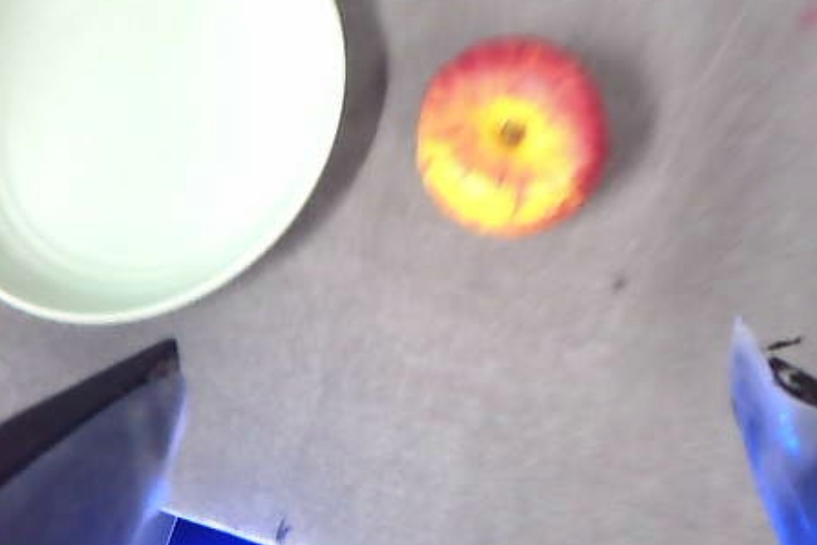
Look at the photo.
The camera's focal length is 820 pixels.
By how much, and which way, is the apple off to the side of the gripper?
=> right 0.7 inches
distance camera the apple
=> 11.1 inches
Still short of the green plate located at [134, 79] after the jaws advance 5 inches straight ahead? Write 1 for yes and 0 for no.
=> 1
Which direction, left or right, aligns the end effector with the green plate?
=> left
